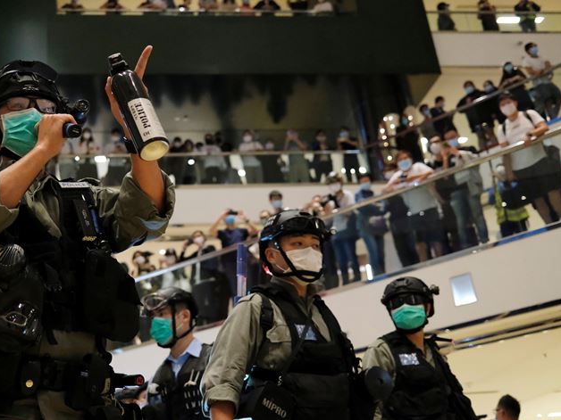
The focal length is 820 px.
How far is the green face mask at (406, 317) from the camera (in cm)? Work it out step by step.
Endpoints: (391, 317), (427, 317)
Real size: about 22.8 cm
Apparent size = 427 - 391 = 36 px
Distance = focal length * real size / apparent size = 820 * 22.8 / 36 = 519.3 cm
